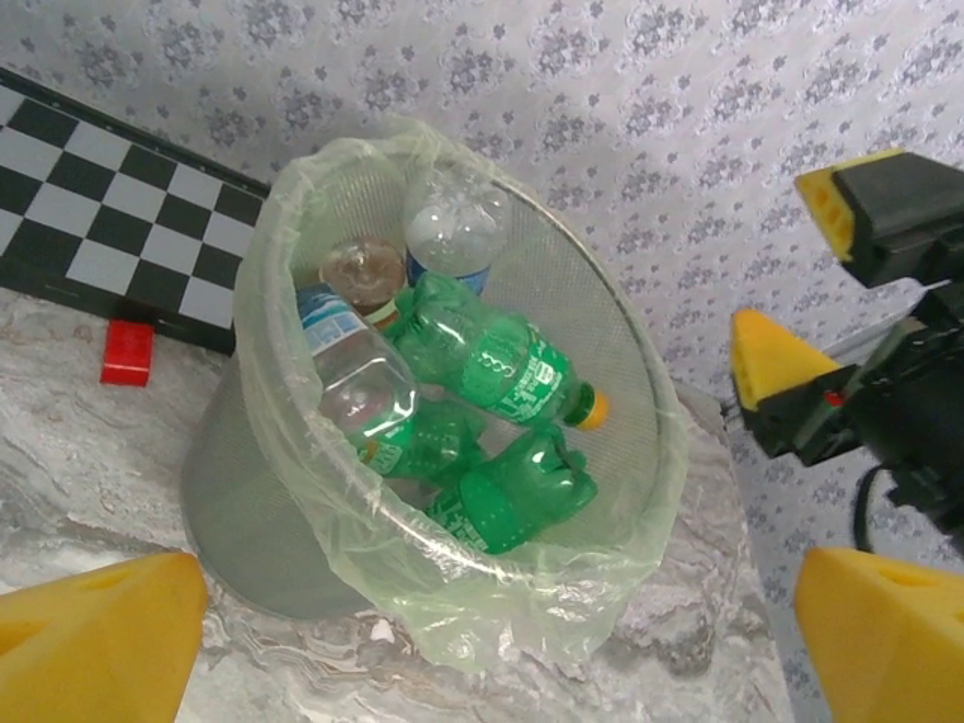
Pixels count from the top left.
Ignoring left-right and up-down, how far ahead of the fingers along the gripper's axis is the bin @ 610,326? Report lengths in mm. Use a full sentence. Measured along the approach axis, the fingertips are short of the bin @ 610,326 by 323 mm.
is the gripper right of the bin @ 610,326 No.
